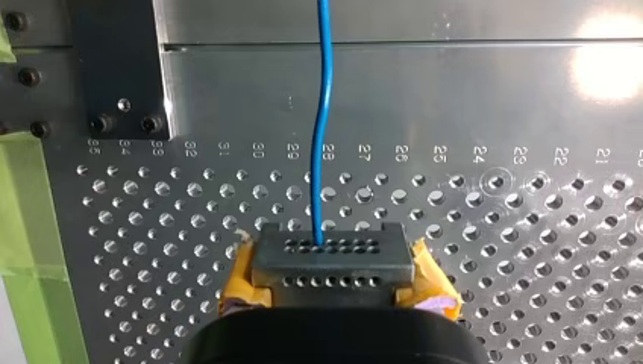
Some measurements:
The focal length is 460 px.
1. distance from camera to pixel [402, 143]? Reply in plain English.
Seen from the camera, pixel [402, 143] lies at a depth of 24.4 centimeters.
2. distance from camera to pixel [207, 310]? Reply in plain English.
Seen from the camera, pixel [207, 310] lies at a depth of 29.8 centimeters.
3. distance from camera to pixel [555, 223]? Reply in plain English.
Seen from the camera, pixel [555, 223] lies at a depth of 24.6 centimeters.
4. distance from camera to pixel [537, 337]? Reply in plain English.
Seen from the camera, pixel [537, 337] lies at a depth of 27.0 centimeters.
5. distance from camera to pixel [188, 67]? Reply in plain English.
Seen from the camera, pixel [188, 67] lies at a depth of 24.6 centimeters.
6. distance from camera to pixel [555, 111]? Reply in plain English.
Seen from the camera, pixel [555, 111] lies at a depth of 22.8 centimeters.
